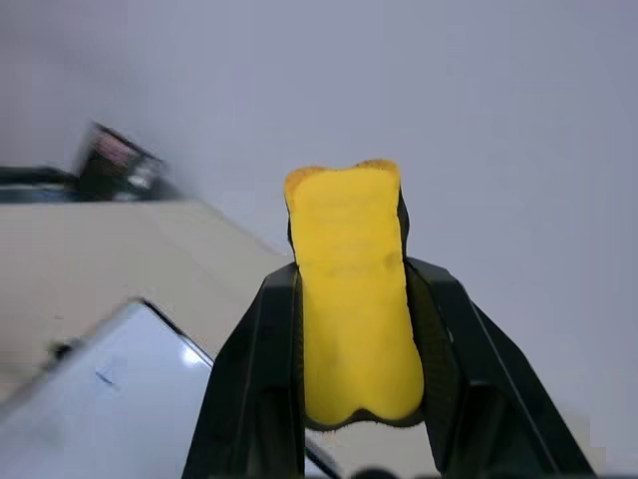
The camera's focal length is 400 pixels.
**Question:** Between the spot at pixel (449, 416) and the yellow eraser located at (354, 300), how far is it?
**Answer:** 1.2 in

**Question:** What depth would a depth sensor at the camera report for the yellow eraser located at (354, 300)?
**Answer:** 3.4 in

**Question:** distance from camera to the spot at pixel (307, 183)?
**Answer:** 3.9 in

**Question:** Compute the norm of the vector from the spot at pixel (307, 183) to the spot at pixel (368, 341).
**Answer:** 1.6 in

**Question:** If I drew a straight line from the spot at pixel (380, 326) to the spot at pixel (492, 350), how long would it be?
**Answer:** 1.0 in

